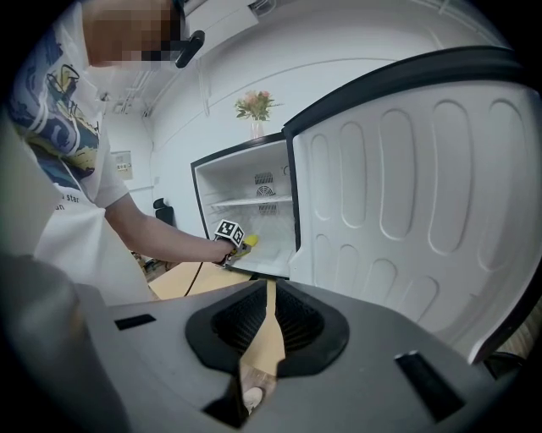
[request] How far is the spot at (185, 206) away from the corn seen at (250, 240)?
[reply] 170.6 cm
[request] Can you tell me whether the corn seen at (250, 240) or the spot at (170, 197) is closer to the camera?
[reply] The corn seen at (250, 240)
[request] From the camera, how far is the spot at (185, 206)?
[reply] 175.2 cm
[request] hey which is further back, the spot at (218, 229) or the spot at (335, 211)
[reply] The spot at (218, 229)
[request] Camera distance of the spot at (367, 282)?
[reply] 15.9 cm
